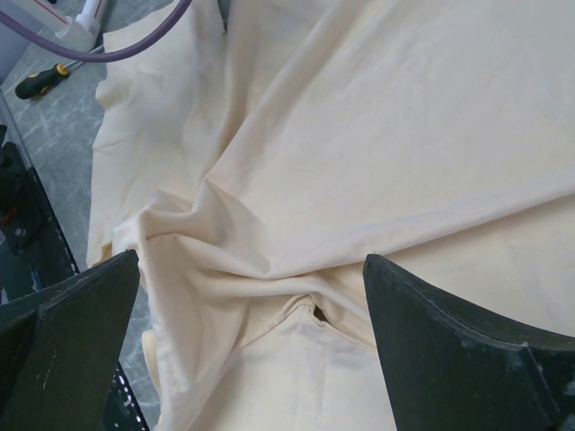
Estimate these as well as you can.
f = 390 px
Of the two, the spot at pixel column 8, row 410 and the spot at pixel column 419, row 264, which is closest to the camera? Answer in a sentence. Comparing how far the spot at pixel column 8, row 410 and the spot at pixel column 419, row 264 are from the camera, the nearer is the spot at pixel column 8, row 410.
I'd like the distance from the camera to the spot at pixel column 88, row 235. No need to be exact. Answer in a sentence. The range from the camera to the spot at pixel column 88, row 235 is 0.46 m.
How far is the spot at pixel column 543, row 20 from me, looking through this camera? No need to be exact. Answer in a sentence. The z-distance from the camera to the spot at pixel column 543, row 20 is 0.29 m.
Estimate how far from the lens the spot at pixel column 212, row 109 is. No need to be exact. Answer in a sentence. Along the camera's viewing axis, the spot at pixel column 212, row 109 is 0.40 m out.
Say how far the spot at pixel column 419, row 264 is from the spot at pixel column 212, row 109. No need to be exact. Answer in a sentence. Measured in 3D, the distance from the spot at pixel column 419, row 264 to the spot at pixel column 212, row 109 is 0.25 m.
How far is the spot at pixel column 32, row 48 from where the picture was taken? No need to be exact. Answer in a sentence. The spot at pixel column 32, row 48 has a depth from the camera of 0.65 m.
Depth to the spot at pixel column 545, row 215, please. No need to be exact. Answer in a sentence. The camera sees the spot at pixel column 545, row 215 at a depth of 0.26 m.
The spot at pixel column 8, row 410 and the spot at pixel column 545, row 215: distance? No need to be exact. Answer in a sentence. The distance separating the spot at pixel column 8, row 410 and the spot at pixel column 545, row 215 is roughly 0.30 m.
